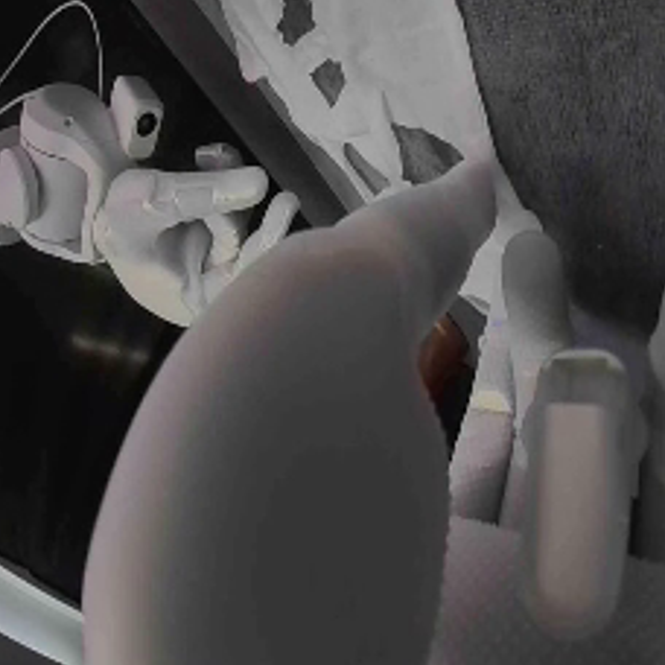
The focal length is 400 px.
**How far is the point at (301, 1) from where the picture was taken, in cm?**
13.5 cm or so.

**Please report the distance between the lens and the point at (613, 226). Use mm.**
I'd say 87 mm.

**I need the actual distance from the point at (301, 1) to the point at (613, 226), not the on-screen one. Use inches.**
roughly 5.1 in

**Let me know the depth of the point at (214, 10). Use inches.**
9.0 in or so.

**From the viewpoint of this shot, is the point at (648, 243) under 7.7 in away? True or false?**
True.

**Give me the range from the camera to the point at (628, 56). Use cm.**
5.2 cm or so.

